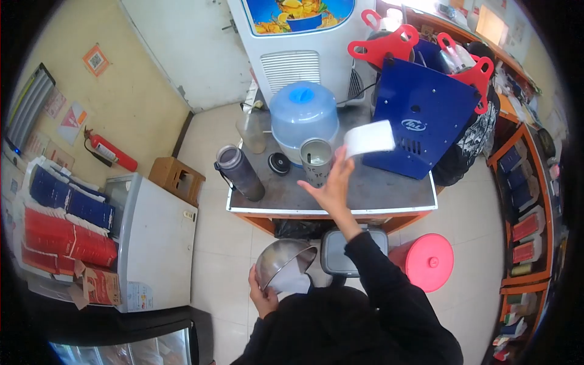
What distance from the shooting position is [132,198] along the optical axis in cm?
82.8

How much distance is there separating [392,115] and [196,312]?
1.839m

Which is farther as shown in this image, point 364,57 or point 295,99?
point 295,99

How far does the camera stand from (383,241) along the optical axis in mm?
849

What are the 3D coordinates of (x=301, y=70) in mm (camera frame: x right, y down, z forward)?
(48, -404, 600)

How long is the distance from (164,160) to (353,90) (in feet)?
4.732

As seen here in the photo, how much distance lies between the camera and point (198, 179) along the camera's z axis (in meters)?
1.659

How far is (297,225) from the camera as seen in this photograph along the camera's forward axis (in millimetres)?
1227

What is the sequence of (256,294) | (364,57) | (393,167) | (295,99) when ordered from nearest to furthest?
1. (364,57)
2. (256,294)
3. (295,99)
4. (393,167)

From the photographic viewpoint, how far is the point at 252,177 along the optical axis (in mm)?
561

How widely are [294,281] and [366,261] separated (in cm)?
22.0

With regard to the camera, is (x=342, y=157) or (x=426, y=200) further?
(x=426, y=200)

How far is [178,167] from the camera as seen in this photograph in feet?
4.438

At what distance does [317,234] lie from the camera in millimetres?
1191

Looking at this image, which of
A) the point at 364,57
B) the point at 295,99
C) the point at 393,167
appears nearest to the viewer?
the point at 364,57

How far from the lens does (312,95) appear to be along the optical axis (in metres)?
0.500

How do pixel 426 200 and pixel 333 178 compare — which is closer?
pixel 333 178

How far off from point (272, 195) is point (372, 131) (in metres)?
0.410

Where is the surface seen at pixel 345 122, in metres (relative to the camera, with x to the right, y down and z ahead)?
(0.248, -0.251, 0.756)

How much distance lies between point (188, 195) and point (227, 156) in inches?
50.41

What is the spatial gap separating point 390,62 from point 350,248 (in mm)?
419

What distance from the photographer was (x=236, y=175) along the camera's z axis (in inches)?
19.69

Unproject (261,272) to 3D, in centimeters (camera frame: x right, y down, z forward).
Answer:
(-6.2, 21.8, 40.7)
